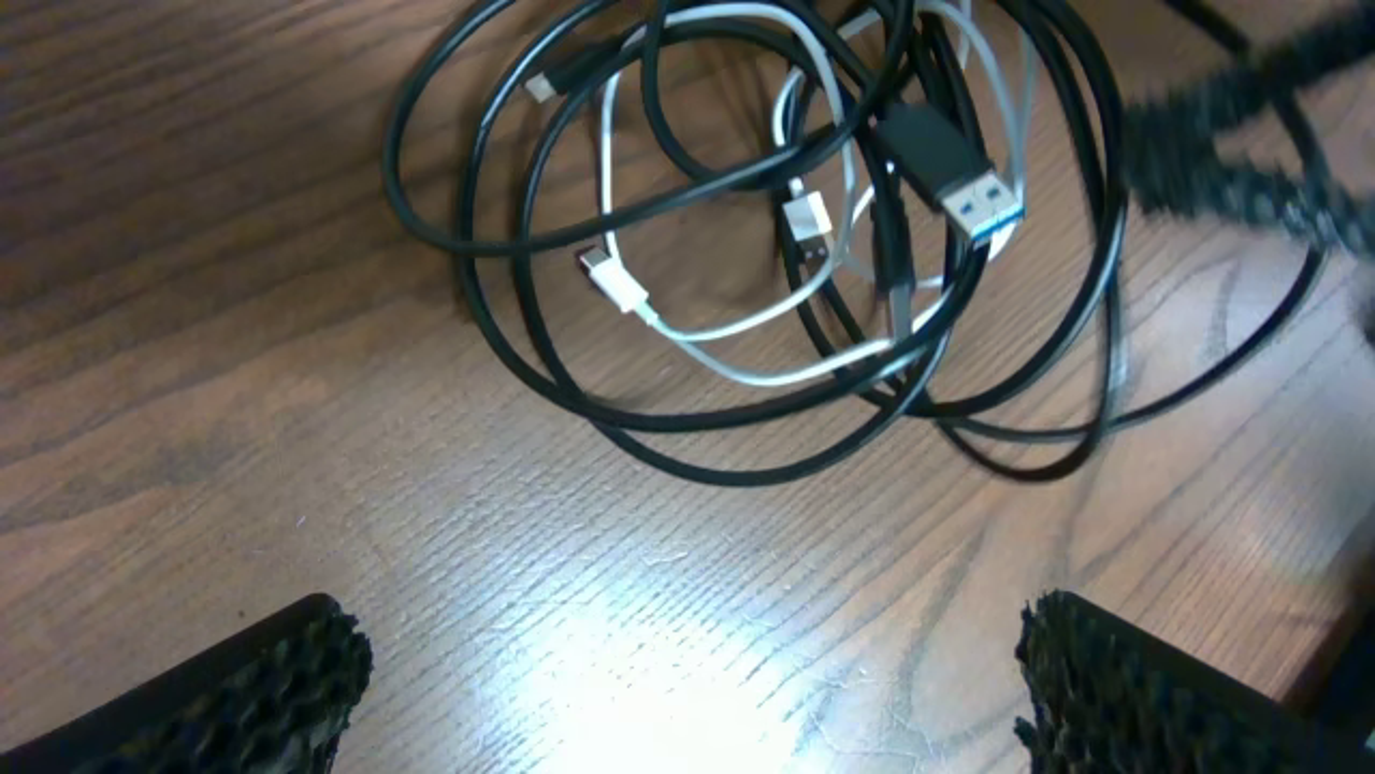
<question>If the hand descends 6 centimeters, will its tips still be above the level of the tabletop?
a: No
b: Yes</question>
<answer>b: Yes</answer>
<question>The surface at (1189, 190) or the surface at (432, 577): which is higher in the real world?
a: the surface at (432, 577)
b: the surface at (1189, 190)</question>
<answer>b: the surface at (1189, 190)</answer>
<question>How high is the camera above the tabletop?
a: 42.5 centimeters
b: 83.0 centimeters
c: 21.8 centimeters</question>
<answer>c: 21.8 centimeters</answer>
